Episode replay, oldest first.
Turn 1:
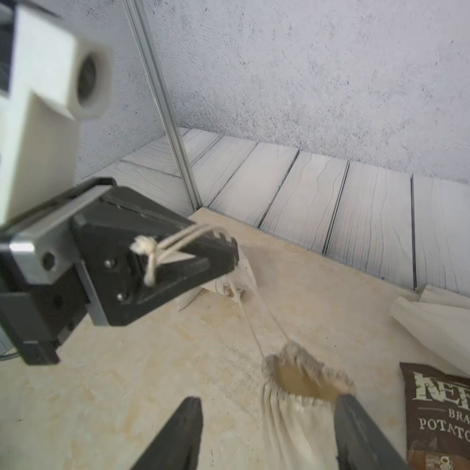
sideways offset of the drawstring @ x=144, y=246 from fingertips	0.06 m left
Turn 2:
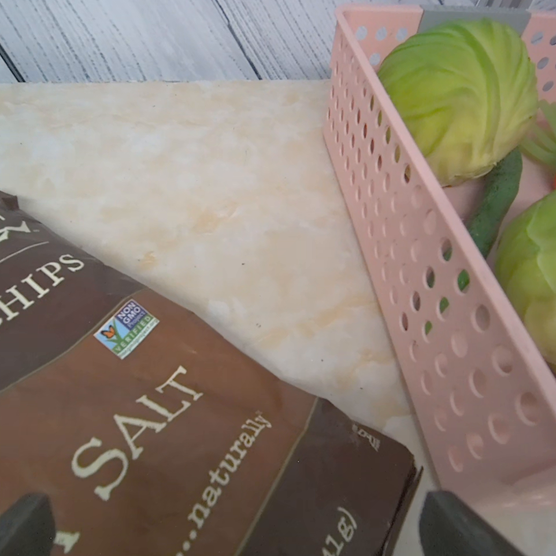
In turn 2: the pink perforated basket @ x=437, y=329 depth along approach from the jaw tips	0.06 m
